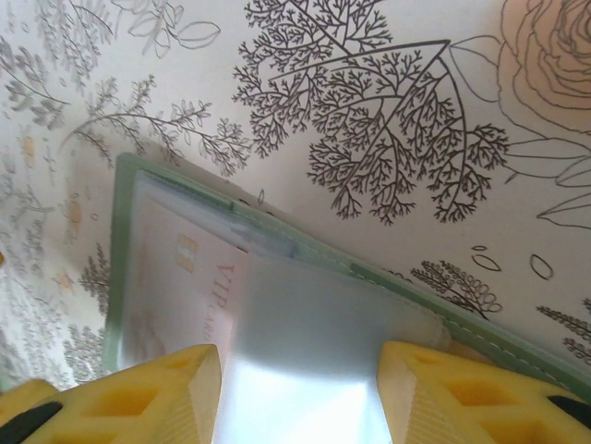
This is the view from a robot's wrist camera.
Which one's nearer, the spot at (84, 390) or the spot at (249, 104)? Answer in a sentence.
The spot at (84, 390) is in front.
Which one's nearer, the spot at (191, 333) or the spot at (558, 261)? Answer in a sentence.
The spot at (558, 261) is in front.
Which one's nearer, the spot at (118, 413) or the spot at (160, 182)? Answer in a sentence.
The spot at (118, 413) is in front.
